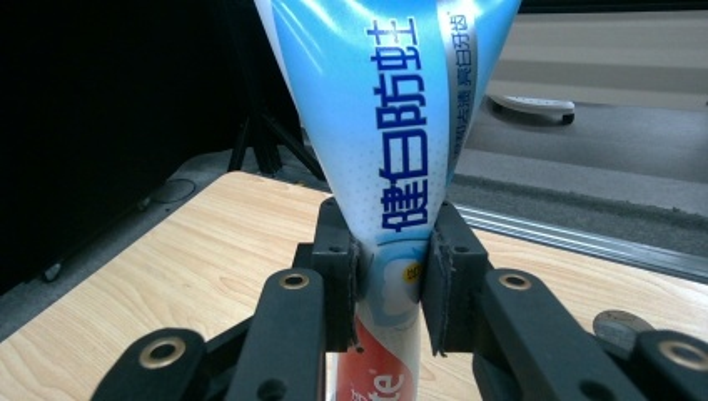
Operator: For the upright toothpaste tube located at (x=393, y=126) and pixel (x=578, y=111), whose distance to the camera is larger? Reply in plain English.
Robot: Of the upright toothpaste tube located at (x=393, y=126) and pixel (x=578, y=111), the camera is farther from pixel (x=578, y=111).
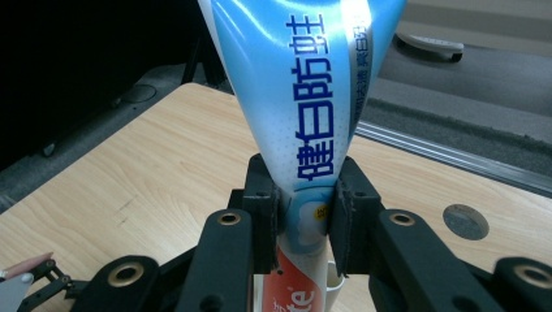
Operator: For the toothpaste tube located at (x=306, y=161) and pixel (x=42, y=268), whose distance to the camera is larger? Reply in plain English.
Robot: Of the toothpaste tube located at (x=306, y=161) and pixel (x=42, y=268), the camera is farther from pixel (x=42, y=268).
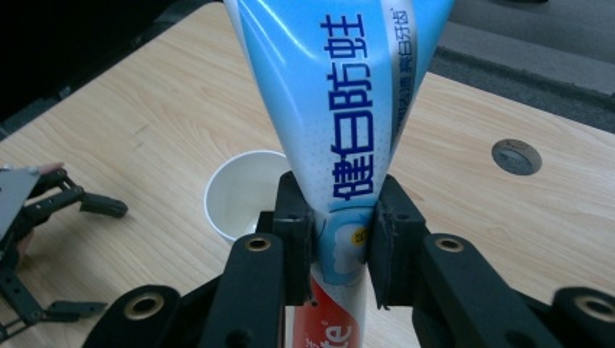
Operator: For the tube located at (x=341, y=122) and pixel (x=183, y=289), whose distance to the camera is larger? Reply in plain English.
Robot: Of the tube located at (x=341, y=122) and pixel (x=183, y=289), the camera is farther from pixel (x=183, y=289).
